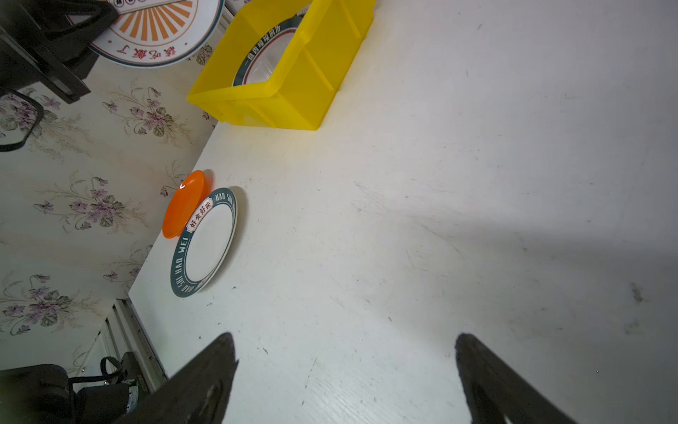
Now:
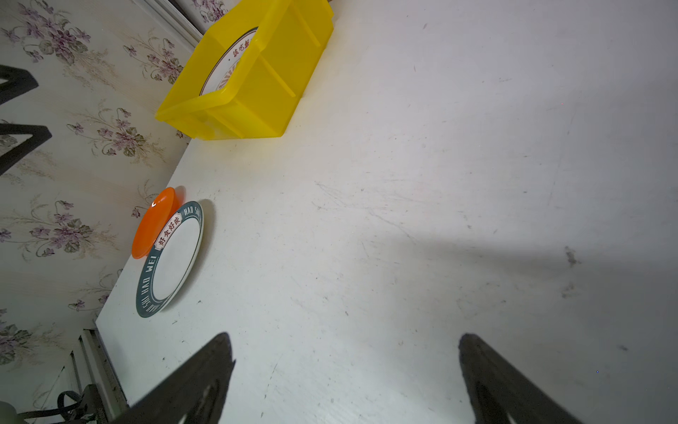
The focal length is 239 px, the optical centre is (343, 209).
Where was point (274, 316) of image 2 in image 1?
[313, 312]
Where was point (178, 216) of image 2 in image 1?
[209, 201]
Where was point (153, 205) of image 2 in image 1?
[181, 186]
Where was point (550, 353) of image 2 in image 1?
[608, 385]
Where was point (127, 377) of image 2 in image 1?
[164, 349]
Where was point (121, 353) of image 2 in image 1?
[156, 326]
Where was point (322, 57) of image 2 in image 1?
[361, 49]
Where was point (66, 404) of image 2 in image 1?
[108, 370]
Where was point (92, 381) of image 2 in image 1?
[129, 348]
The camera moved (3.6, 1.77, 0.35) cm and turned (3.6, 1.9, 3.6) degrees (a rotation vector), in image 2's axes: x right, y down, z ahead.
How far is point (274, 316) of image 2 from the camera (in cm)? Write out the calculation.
Same point in image 1: (313, 312)
Lens distortion: small, but non-square pixels can throw off triangulation
Depth ≈ 23.6 cm
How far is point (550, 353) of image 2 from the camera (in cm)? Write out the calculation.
Same point in image 1: (608, 385)
Lens distortion: small, but non-square pixels can throw off triangulation
Depth ≈ 12.3 cm
